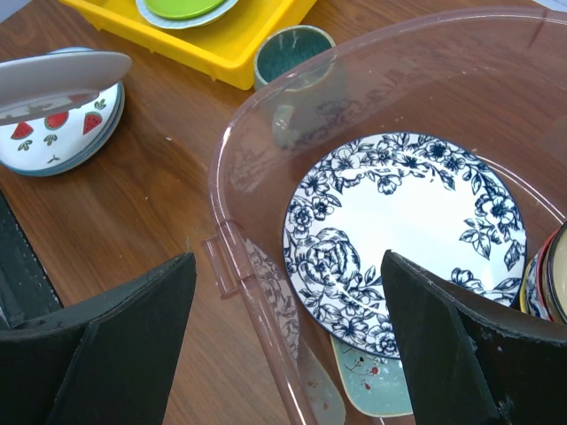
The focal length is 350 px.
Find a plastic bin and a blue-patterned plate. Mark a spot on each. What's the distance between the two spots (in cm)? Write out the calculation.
Plastic bin: pixel (471, 77), depth: about 30.4 cm
Blue-patterned plate: pixel (410, 194), depth: about 34.6 cm
Offset in the image plane: about 10.8 cm
Depth offset = 34.6 - 30.4 = 4.2 cm
Distance = sqrt(offset in the image plane^2 + depth offset^2) = sqrt(10.8^2 + 4.2^2) = 11.6 cm
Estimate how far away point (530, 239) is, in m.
0.347
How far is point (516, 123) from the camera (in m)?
0.327
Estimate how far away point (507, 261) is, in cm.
30.2
